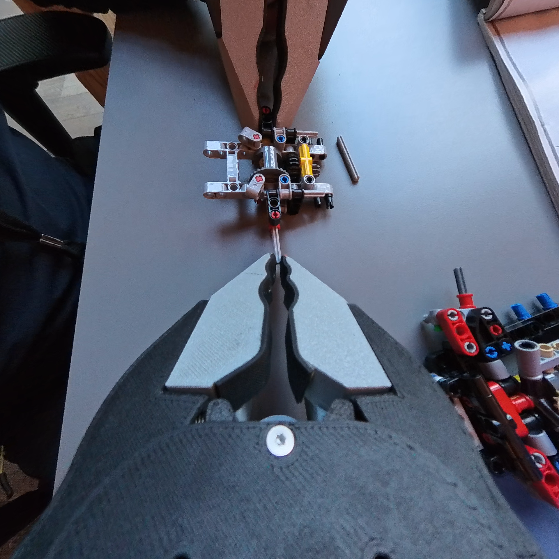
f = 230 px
depth from camera for the spot at x=388, y=60
Use cm. A rough figure will do. Answer: 19 cm
Estimate, in the real 3D scene, the distance from the spot at x=40, y=310 to the spot at x=537, y=325. Use cm. A rough figure will do. Answer: 35 cm
How far does the camera sit from the spot at x=537, y=325? Use cm. A rough figure will do. Answer: 12 cm
camera to the spot at x=40, y=310 distance pls
Use cm. A rough figure will do. Answer: 20 cm
